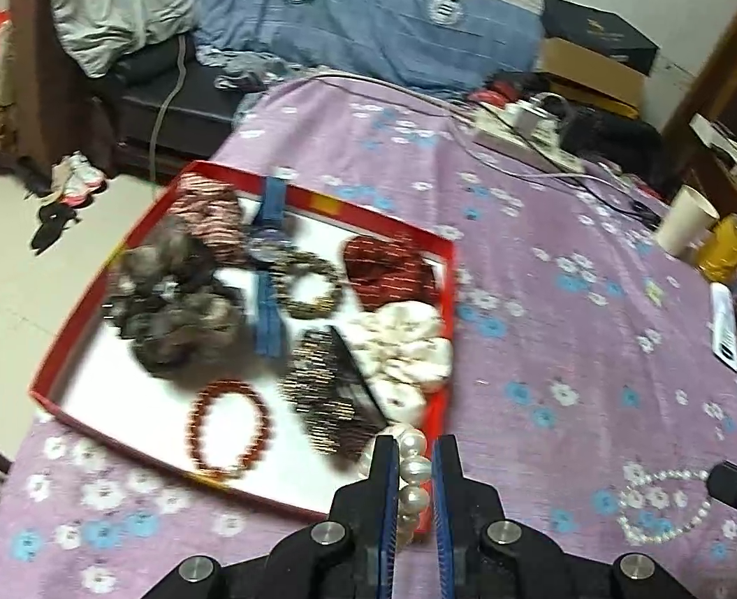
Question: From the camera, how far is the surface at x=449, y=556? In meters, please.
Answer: 0.073 m or so.

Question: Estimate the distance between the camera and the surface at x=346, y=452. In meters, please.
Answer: I'd estimate 0.258 m.

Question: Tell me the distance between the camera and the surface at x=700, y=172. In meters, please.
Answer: Somewhere near 1.045 m.

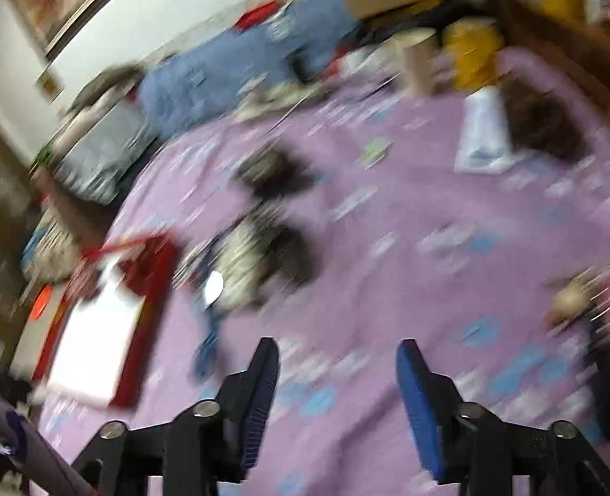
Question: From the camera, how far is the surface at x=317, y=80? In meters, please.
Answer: 0.588 m or so.

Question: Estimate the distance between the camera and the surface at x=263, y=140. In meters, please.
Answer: I'd estimate 0.578 m.

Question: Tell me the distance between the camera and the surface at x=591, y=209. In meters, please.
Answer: Somewhere near 0.238 m.

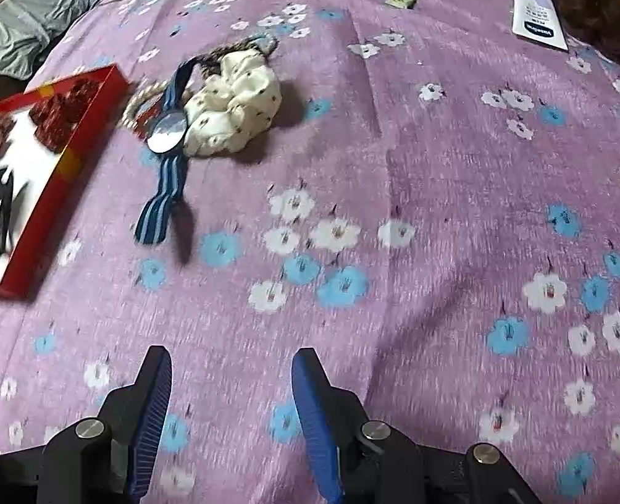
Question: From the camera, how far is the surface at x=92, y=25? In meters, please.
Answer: 0.497 m or so.

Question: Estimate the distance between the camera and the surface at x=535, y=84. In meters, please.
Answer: I'd estimate 0.248 m.

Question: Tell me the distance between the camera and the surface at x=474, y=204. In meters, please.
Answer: Somewhere near 0.211 m.

